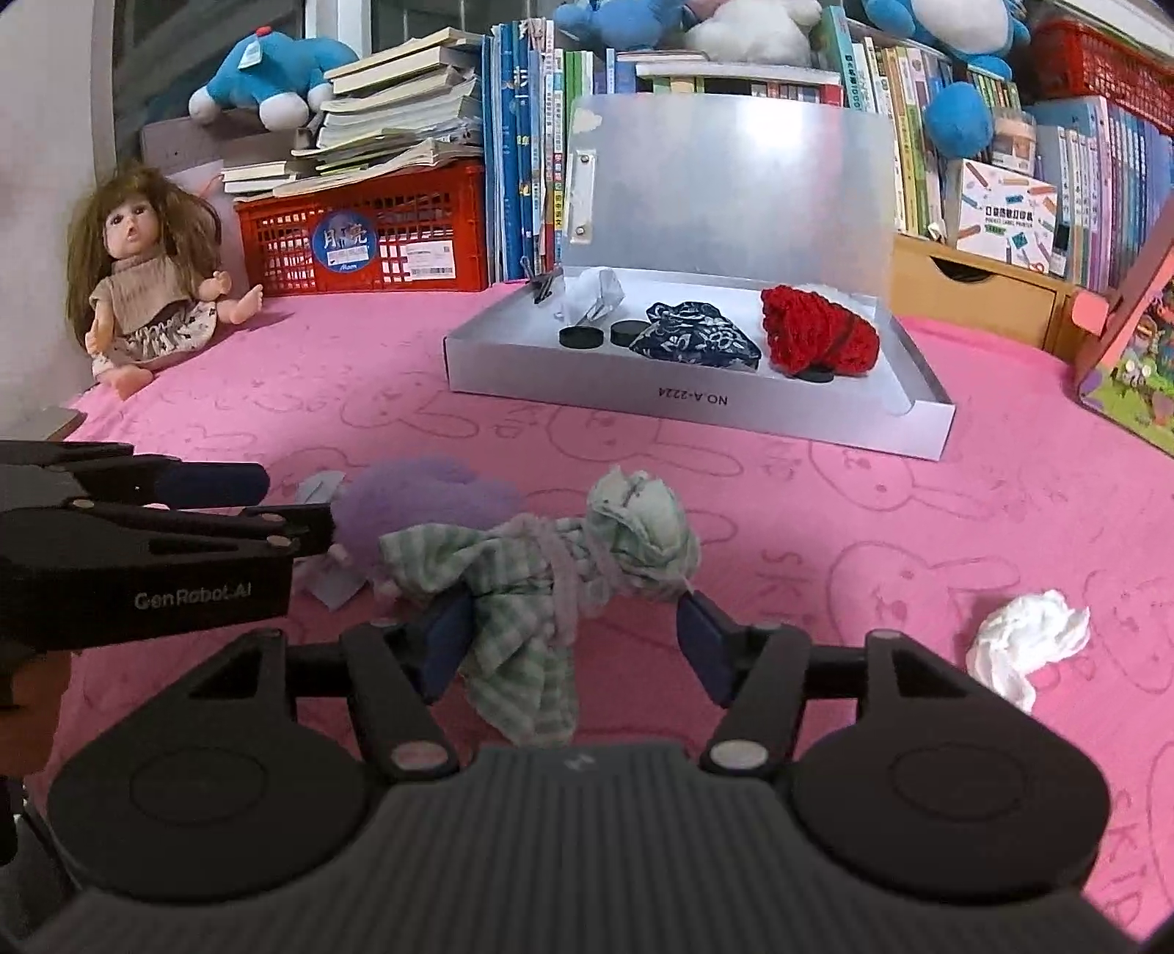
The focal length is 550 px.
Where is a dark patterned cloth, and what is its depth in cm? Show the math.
Pixel: (694, 337)
Edge pixels: (647, 326), (752, 341)
Apparent span = sqrt((752 - 647)^2 + (341 - 326)^2) = 106 px
Physical span: about 6.7 cm
Distance from the camera = focal length * physical span / apparent span = 550 * 6.7 / 106 = 34.8 cm
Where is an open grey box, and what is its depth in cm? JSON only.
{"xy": [660, 401], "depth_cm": 29.7}
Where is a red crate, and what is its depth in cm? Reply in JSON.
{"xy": [373, 227], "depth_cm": 56.1}
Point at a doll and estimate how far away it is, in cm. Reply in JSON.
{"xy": [139, 285], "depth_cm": 40.5}
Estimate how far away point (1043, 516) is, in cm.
21.6
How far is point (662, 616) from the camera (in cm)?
18.2
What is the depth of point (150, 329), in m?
0.423
